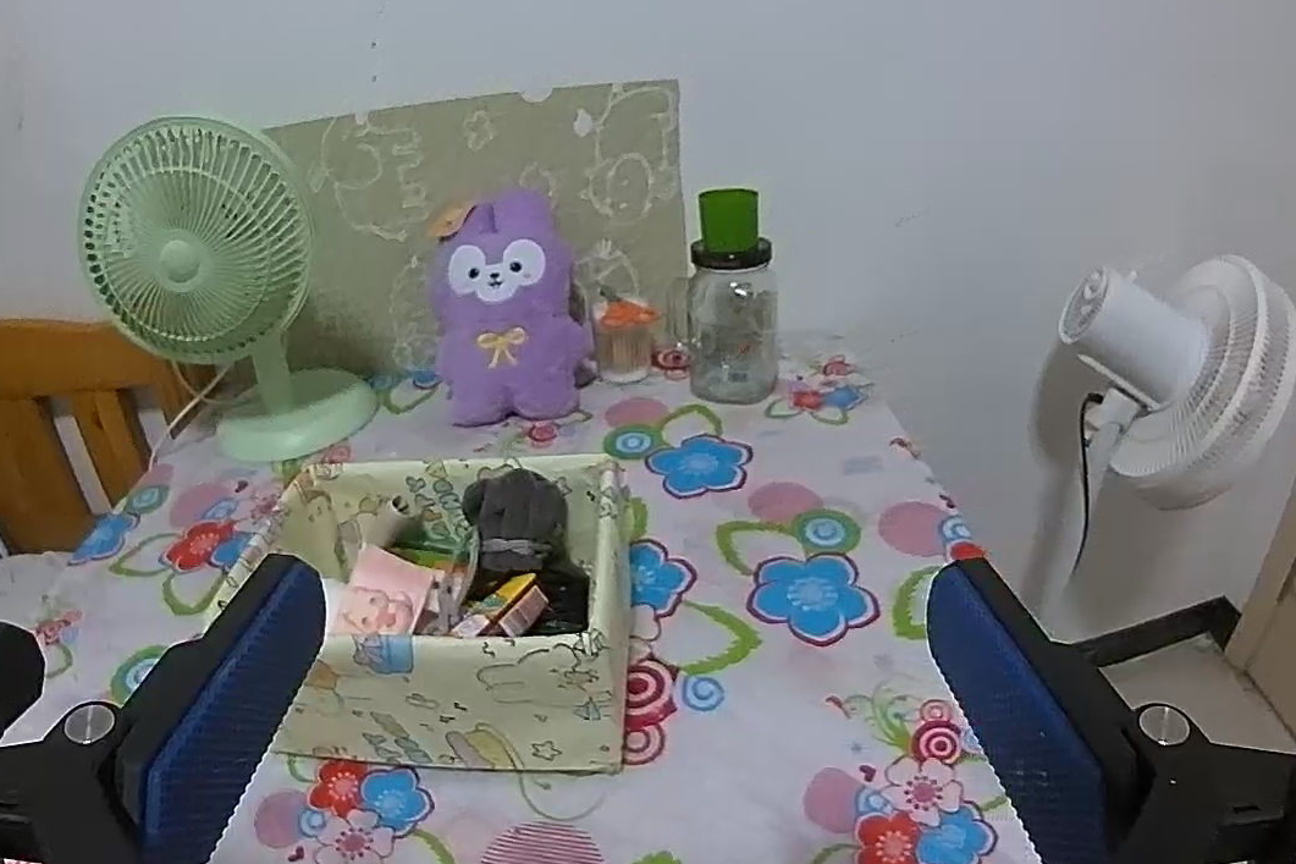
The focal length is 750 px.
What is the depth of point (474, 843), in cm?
29.1
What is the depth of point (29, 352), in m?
0.74
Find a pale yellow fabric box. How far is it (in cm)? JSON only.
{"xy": [396, 702], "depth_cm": 30.5}
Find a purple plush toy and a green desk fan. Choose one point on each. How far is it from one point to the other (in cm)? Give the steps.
Purple plush toy: at (511, 344), depth ≈ 65.9 cm
Green desk fan: at (192, 212), depth ≈ 51.1 cm
Gap across the image ≈ 25.8 cm
Depth gap = 65.9 - 51.1 = 14.8 cm
Straight-line distance = √(gap across the image² + depth gap²) = √(25.8² + 14.8²) = 29.7 cm
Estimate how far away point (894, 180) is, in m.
0.74
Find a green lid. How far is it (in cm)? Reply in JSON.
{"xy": [728, 212], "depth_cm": 61.9}
